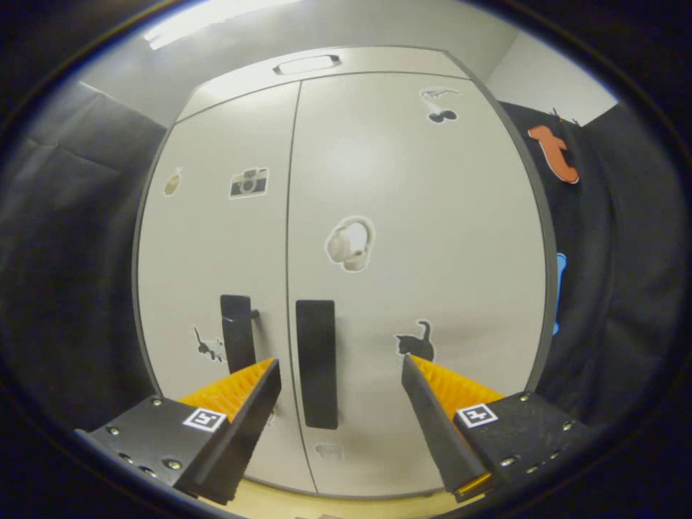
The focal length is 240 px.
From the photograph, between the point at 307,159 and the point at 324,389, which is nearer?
the point at 324,389

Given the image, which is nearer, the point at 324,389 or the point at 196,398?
the point at 196,398

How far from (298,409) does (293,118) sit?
1.281ft

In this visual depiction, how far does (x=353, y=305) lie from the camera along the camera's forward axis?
201 mm

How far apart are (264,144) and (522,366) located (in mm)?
411

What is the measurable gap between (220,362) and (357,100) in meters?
0.398

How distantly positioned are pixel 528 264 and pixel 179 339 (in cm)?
43.1

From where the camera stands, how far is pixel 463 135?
0.639 feet

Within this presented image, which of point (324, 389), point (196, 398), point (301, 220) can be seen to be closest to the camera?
point (196, 398)

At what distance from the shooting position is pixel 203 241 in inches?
9.39

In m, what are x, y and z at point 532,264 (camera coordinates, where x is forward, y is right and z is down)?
(0.174, 0.185, 0.004)

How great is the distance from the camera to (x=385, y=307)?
0.647 ft

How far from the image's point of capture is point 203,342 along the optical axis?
0.757ft

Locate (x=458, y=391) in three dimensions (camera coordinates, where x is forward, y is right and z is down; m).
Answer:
(0.091, 0.059, 0.077)

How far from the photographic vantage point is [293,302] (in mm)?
210

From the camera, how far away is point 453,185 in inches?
7.63

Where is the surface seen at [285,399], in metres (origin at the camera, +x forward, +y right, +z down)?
(0.207, -0.067, 0.176)

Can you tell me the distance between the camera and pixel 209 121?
27.5 cm

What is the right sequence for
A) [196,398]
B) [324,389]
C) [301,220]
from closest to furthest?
1. [196,398]
2. [324,389]
3. [301,220]

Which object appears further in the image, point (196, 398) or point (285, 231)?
point (285, 231)

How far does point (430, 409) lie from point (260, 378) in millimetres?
96

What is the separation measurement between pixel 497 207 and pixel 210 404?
27.4 cm

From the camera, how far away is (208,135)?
267mm
